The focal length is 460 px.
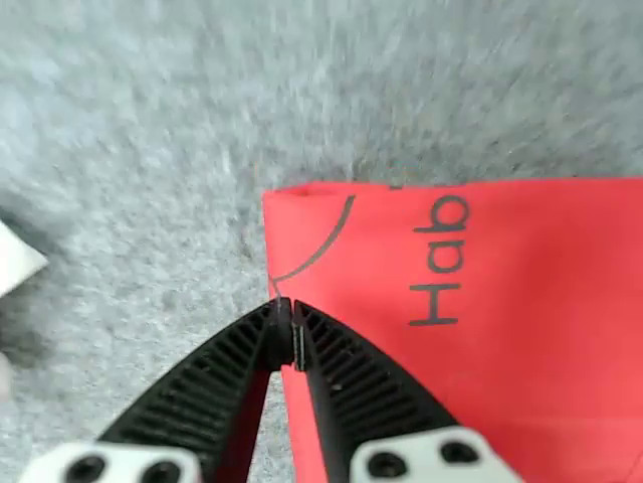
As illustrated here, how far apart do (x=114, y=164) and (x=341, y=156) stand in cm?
8.0

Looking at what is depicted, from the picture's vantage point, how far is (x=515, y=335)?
0.163 meters

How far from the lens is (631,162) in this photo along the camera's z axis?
0.163 metres

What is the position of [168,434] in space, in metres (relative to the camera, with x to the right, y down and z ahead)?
(-0.025, 0.035, 0.082)

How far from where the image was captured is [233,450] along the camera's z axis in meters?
0.087

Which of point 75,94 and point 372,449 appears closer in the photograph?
point 372,449

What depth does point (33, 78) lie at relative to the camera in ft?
0.493

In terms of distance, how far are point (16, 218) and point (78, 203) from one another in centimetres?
2.5

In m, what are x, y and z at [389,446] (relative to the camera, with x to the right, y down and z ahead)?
(0.013, 0.034, 0.075)

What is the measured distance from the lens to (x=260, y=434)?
0.210 metres

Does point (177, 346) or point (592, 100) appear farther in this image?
point (177, 346)

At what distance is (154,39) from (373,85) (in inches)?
2.82

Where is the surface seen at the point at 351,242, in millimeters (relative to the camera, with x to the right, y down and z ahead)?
(14, 2, 153)

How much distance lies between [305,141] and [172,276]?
74 mm

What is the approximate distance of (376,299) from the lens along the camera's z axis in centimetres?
15.8

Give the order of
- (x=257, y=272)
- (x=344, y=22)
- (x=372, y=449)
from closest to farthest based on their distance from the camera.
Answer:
(x=372, y=449), (x=344, y=22), (x=257, y=272)

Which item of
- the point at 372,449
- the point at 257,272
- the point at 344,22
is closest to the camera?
the point at 372,449

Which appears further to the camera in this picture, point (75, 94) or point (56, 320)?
point (56, 320)

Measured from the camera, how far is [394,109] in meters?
0.154

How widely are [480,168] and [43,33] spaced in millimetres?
152

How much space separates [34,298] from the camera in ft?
0.598

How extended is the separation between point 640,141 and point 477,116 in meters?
0.059

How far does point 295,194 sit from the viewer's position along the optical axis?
161 millimetres
